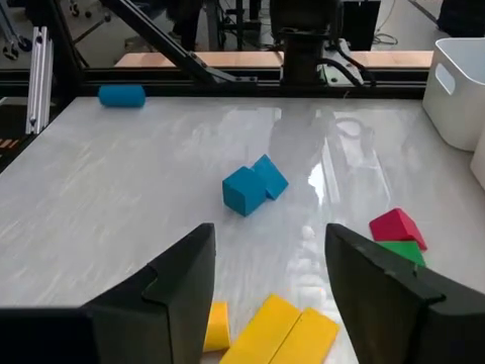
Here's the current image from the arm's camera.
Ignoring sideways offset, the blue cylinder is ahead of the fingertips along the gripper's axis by 39.1 cm.
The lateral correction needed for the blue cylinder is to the left.
